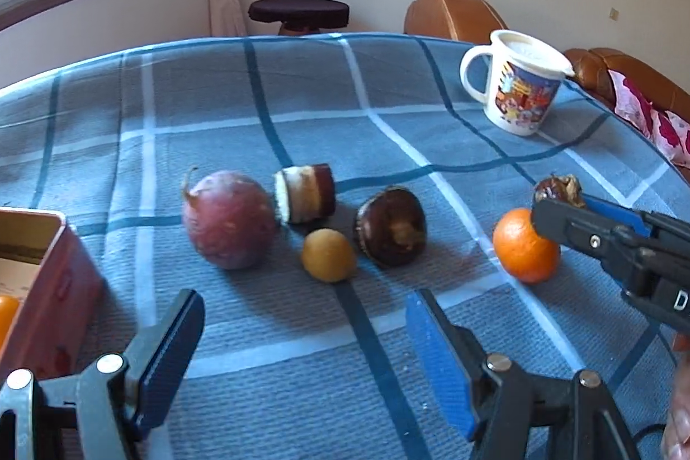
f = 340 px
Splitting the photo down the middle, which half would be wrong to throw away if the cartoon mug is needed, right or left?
right

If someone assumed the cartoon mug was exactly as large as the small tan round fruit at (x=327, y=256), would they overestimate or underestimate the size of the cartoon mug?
underestimate

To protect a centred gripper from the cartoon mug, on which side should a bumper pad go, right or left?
right

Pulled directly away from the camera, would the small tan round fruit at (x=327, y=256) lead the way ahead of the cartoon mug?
no

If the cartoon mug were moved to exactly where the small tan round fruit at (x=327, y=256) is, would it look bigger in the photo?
yes

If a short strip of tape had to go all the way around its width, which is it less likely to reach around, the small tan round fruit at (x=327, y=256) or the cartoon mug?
the cartoon mug

